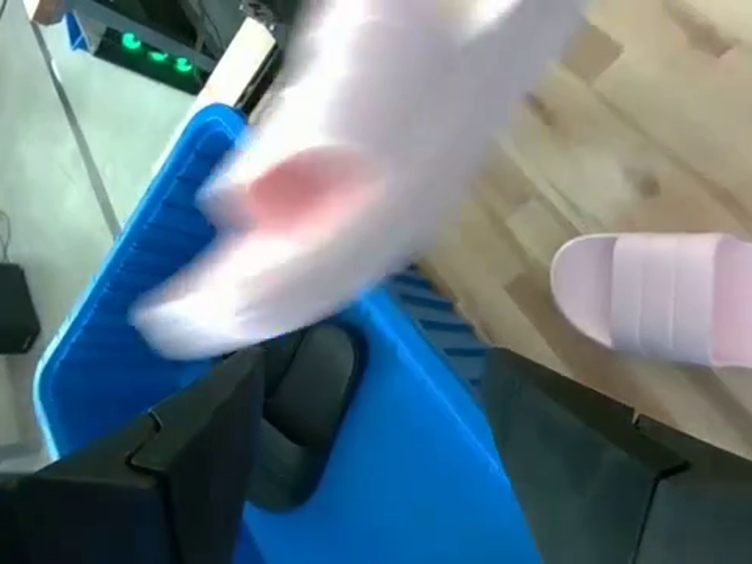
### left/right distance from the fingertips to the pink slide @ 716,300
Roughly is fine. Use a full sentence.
Lining my fingers up with the pink slide @ 716,300 takes a sideways move of 25 cm right.

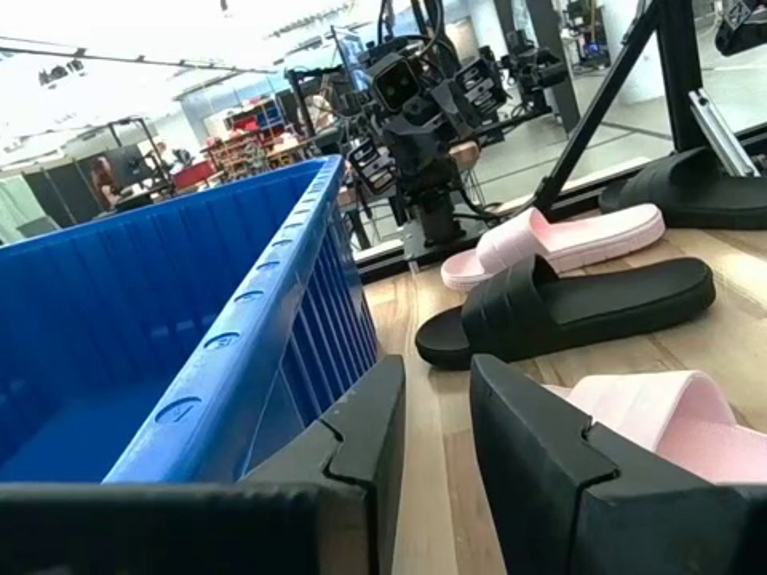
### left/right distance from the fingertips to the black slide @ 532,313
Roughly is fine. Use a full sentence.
Lining my fingers up with the black slide @ 532,313 takes a sideways move of 10 cm right.

